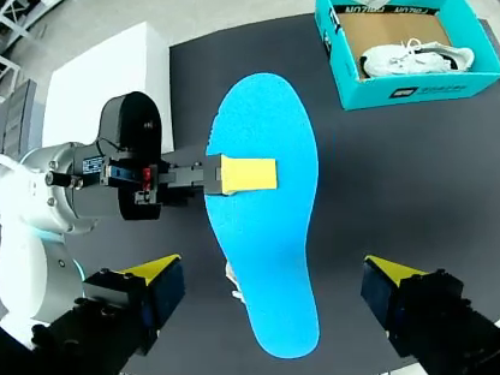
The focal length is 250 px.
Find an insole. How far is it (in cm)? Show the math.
Pixel: (262, 121)
Endpoints: (208, 216), (310, 215)
Apparent size = √((310 − 208)² + (216 − 215)²) = 102 px
Real size ≈ 7.7 cm
Distance = focal length × real size / apparent size = 250 × 7.7 / 102 = 18.9 cm
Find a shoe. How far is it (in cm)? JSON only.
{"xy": [412, 58], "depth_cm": 45.3}
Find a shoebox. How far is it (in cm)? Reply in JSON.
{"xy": [396, 10], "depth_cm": 54.7}
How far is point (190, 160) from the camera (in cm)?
56.9
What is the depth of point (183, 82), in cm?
59.5
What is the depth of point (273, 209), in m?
0.184
